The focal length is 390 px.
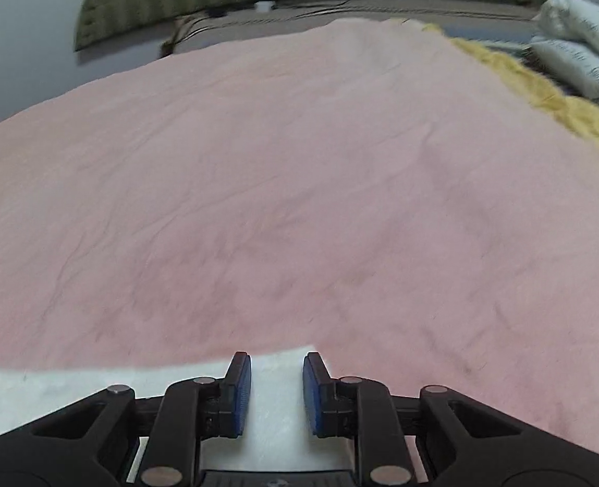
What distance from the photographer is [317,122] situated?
352 millimetres

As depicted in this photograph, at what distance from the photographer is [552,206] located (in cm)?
24.8

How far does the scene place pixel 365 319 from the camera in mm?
198

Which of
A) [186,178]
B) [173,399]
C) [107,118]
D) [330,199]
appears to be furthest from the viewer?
[107,118]

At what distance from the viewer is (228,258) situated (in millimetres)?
238

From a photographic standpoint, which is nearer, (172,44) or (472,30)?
(472,30)

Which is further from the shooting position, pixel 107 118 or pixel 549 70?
pixel 549 70

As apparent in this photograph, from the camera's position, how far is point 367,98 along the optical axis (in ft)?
1.248

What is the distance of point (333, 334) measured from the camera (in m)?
0.193

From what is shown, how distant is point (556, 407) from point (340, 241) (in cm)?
15.9

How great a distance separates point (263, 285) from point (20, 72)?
1378mm

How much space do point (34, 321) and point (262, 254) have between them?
0.164m

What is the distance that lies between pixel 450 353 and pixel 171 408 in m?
0.148

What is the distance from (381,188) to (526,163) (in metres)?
0.139

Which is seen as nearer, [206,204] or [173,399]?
[173,399]

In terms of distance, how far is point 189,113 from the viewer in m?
0.410

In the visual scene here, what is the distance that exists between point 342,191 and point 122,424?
0.227 meters

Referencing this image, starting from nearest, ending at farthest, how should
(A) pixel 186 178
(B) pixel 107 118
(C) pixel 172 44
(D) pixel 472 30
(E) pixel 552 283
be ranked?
1. (E) pixel 552 283
2. (A) pixel 186 178
3. (B) pixel 107 118
4. (D) pixel 472 30
5. (C) pixel 172 44

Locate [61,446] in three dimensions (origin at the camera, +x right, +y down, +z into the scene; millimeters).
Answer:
(-43, 36, 54)

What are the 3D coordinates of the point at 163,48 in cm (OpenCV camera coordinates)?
(-42.2, -63.2, 107.9)

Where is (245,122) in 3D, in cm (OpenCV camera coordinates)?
(-5.2, -12.0, 37.0)

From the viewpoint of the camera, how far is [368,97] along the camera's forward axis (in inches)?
15.05

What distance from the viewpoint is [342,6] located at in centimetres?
107.3
